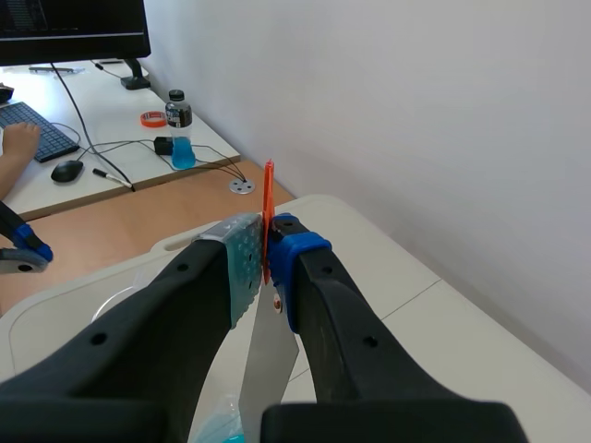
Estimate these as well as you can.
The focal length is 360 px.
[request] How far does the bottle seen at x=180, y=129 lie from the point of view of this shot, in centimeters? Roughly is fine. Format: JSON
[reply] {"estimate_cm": 102}
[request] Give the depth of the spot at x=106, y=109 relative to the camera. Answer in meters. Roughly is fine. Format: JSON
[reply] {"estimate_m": 1.31}
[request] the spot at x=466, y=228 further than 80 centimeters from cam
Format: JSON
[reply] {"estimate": false}
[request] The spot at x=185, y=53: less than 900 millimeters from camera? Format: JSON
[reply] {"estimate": false}
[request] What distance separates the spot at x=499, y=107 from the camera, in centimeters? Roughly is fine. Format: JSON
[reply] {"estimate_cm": 52}
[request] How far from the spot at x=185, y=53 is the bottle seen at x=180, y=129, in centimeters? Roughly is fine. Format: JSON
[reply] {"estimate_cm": 44}
